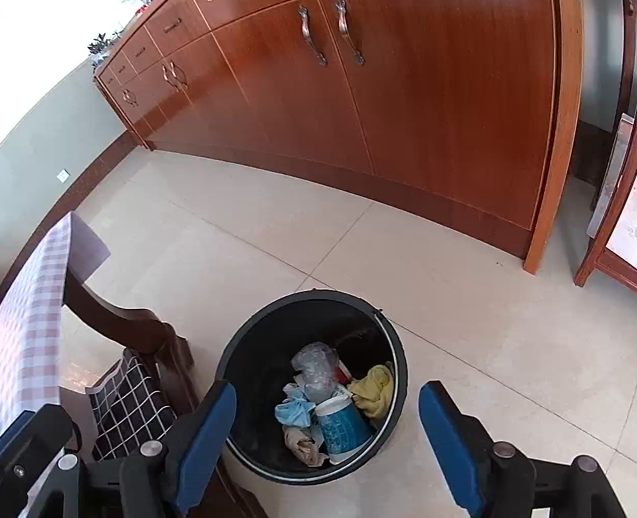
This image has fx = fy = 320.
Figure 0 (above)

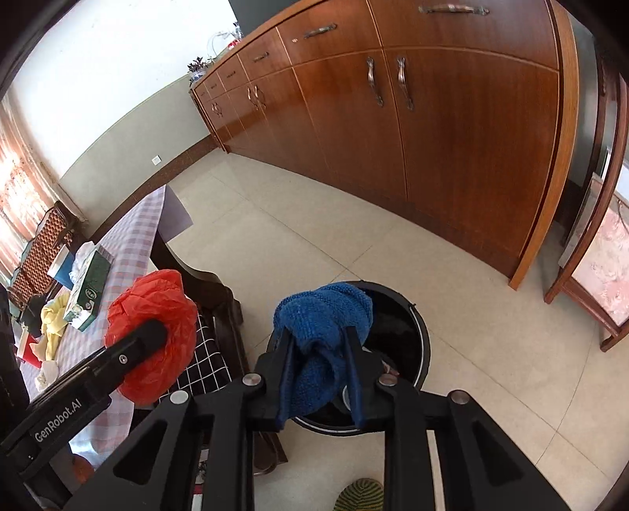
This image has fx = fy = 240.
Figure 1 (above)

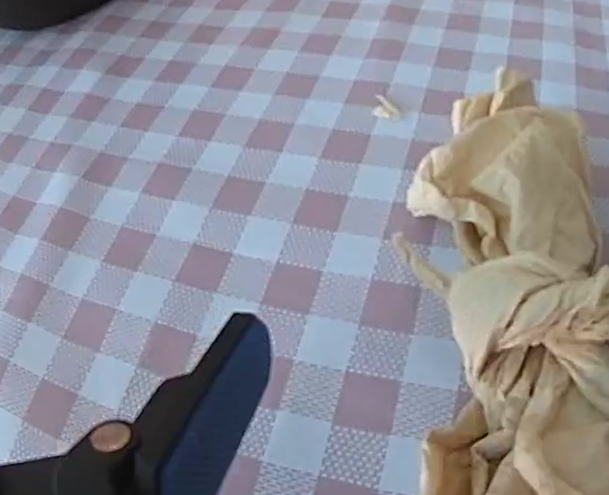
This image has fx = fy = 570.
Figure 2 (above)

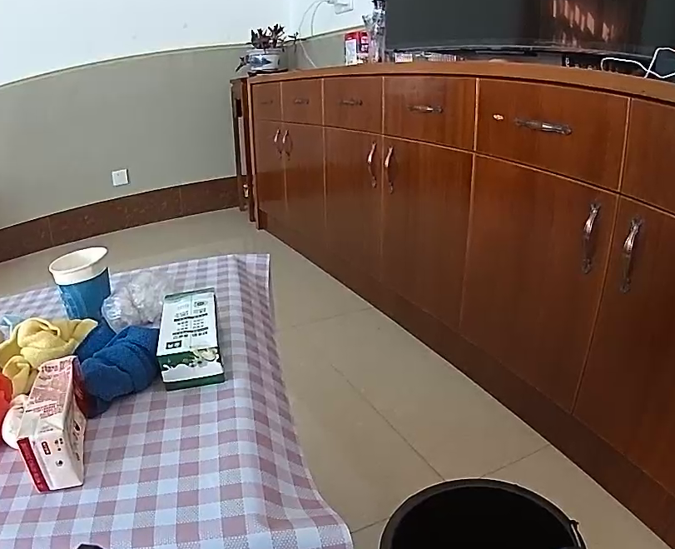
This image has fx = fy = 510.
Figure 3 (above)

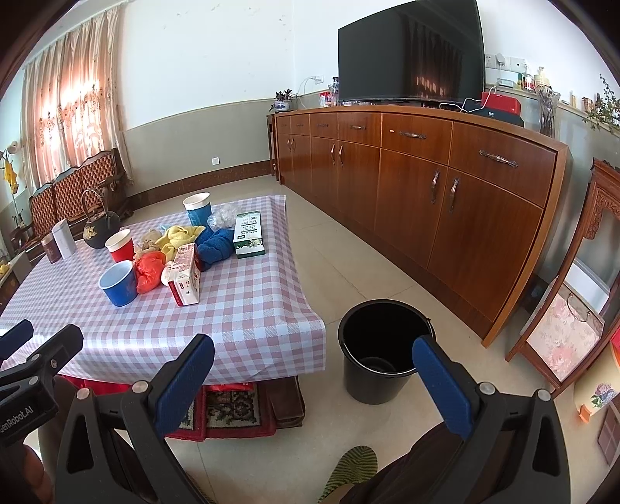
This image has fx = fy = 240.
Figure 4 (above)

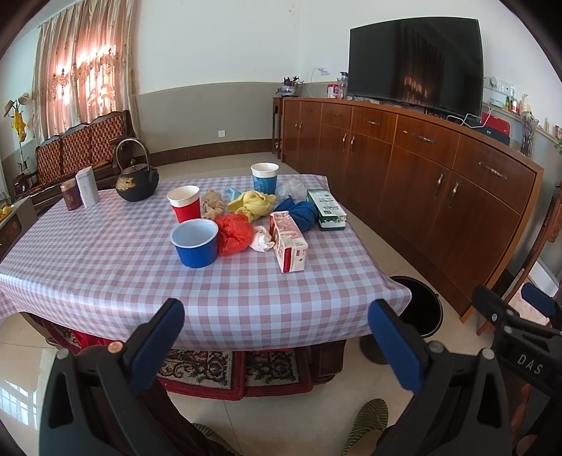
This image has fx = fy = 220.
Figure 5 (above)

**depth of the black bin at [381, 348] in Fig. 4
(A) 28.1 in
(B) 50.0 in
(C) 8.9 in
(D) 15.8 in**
(A) 28.1 in

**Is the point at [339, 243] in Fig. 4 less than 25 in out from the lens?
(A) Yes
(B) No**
(B) No

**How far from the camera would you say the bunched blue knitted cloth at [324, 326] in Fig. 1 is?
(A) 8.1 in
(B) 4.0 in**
(B) 4.0 in

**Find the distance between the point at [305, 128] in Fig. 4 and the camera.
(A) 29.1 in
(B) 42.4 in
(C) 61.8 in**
(C) 61.8 in

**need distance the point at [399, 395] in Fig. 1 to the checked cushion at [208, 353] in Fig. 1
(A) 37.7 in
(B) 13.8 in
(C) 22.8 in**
(C) 22.8 in

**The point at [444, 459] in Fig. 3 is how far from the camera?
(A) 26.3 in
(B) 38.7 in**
(B) 38.7 in

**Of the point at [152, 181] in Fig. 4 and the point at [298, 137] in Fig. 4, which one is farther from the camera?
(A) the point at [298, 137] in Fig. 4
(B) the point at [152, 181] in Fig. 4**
(B) the point at [152, 181] in Fig. 4

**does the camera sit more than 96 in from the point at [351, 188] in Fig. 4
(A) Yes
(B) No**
(B) No

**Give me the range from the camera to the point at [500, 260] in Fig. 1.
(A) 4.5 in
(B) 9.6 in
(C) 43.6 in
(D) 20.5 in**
(D) 20.5 in

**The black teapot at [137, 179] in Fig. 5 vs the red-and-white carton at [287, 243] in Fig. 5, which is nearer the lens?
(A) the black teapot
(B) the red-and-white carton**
(B) the red-and-white carton

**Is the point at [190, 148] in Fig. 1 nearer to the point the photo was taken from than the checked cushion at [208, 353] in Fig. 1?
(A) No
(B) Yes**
(A) No

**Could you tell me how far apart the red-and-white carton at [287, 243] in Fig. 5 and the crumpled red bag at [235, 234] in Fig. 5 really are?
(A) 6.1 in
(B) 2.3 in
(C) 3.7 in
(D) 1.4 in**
(C) 3.7 in

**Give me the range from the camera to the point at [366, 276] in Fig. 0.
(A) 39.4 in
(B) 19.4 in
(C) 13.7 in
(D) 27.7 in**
(D) 27.7 in

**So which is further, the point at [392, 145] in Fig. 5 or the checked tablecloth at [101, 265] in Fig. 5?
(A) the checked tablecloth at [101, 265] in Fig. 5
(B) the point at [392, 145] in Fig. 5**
(B) the point at [392, 145] in Fig. 5

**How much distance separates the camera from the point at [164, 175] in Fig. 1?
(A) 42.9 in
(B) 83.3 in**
(B) 83.3 in

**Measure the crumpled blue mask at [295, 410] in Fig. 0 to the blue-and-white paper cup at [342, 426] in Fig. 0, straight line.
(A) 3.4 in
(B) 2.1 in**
(A) 3.4 in

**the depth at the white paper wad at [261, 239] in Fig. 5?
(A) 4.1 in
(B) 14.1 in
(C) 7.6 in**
(B) 14.1 in

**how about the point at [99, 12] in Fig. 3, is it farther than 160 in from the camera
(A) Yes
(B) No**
(B) No

